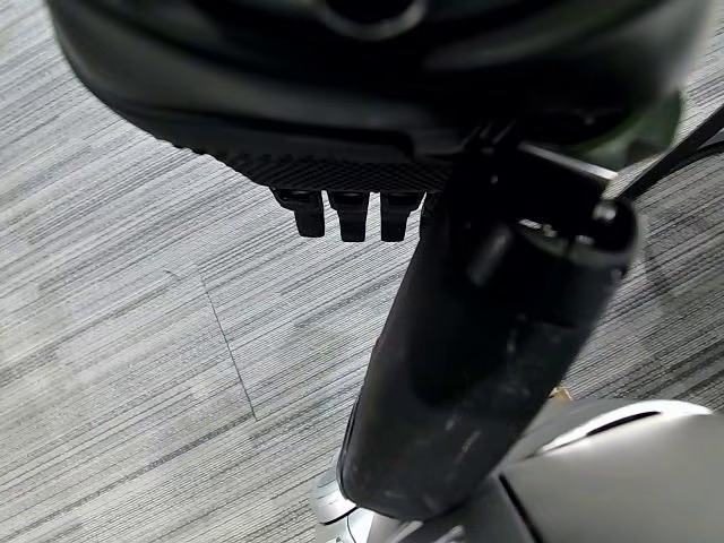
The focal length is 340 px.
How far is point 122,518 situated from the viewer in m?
0.56

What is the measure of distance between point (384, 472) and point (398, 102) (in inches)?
3.16

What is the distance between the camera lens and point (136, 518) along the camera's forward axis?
0.55m

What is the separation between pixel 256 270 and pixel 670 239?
701 millimetres

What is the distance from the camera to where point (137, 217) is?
682 millimetres

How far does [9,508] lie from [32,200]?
59.1cm

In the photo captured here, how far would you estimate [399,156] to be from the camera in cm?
6.2

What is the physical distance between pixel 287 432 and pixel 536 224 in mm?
589

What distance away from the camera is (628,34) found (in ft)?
0.14

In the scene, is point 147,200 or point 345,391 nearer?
point 345,391

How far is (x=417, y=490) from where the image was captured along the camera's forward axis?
0.274 feet

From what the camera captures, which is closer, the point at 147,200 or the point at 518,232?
the point at 518,232

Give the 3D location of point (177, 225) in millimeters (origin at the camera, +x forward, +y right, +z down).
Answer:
(667, -388, -111)

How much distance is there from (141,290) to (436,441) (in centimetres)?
73.4

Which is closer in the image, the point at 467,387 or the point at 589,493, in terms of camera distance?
the point at 467,387

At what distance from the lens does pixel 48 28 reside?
2.736 feet

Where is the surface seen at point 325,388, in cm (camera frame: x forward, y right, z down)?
(56.7, -8.7, 17.3)

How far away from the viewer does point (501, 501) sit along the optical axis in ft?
0.29

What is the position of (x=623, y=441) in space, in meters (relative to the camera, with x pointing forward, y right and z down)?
(0.097, 0.070, 0.045)

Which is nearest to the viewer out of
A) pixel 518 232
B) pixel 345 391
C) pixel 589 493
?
pixel 518 232

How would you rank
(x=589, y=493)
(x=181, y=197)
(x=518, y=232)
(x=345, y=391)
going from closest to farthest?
1. (x=518, y=232)
2. (x=589, y=493)
3. (x=345, y=391)
4. (x=181, y=197)

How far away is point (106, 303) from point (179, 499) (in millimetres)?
375

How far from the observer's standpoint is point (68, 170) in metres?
0.73
